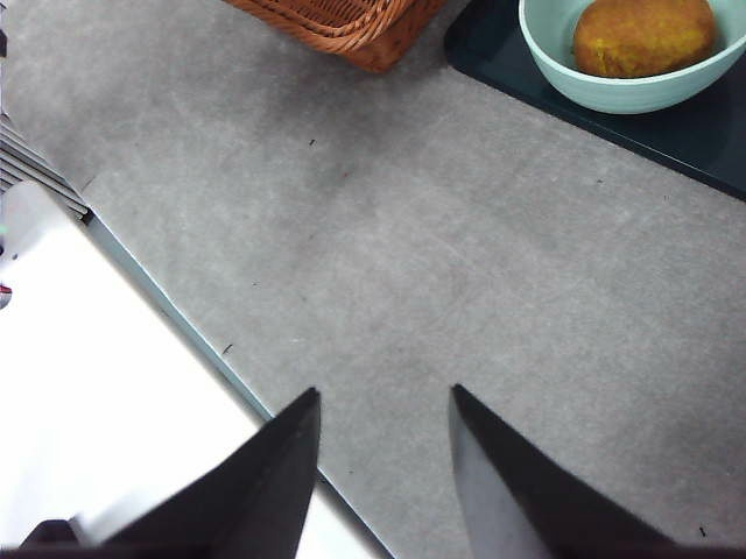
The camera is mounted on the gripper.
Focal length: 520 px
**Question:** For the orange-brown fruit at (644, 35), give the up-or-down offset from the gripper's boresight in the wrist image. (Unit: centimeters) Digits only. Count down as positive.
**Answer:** -9.0

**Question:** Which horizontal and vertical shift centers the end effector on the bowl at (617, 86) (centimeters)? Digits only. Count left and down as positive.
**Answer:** [-11.1, -6.6]

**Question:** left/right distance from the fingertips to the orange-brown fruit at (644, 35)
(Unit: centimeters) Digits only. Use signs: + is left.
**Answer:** -13.3

